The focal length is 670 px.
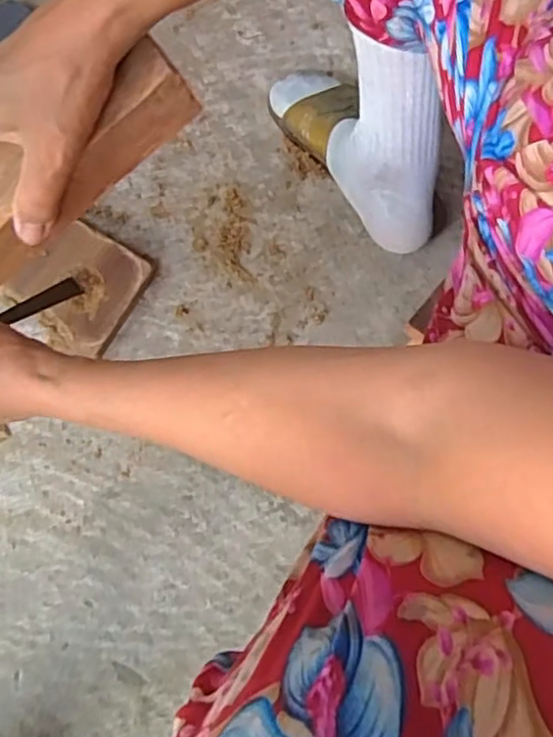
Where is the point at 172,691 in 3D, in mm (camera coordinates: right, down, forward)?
(-83, 242, 544)

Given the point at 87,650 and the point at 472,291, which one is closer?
the point at 472,291

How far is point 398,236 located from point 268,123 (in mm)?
191

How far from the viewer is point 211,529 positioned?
573 mm

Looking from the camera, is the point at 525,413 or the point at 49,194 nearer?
the point at 525,413

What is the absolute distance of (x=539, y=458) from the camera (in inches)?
8.88

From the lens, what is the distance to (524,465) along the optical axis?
0.754 ft

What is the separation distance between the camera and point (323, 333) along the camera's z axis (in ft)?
2.03

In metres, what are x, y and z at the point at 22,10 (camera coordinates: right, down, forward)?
(-0.270, -0.381, 0.650)

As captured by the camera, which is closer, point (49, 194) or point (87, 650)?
point (49, 194)

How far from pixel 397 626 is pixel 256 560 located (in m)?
0.36

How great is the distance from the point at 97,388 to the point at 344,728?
0.22 metres

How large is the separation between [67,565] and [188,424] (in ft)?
0.93

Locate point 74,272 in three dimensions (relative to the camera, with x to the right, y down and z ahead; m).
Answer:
(-0.183, -0.089, 0.585)

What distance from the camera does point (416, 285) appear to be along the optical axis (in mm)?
630

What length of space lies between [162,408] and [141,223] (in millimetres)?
334

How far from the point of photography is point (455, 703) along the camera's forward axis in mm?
198

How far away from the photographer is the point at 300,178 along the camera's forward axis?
0.65 m

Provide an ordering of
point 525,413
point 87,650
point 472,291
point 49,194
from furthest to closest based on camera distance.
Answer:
point 87,650 > point 472,291 > point 49,194 > point 525,413

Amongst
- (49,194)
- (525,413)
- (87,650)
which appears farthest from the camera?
(87,650)

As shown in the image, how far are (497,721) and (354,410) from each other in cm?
12.8

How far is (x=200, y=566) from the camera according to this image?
567 mm

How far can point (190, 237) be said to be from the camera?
0.63 m
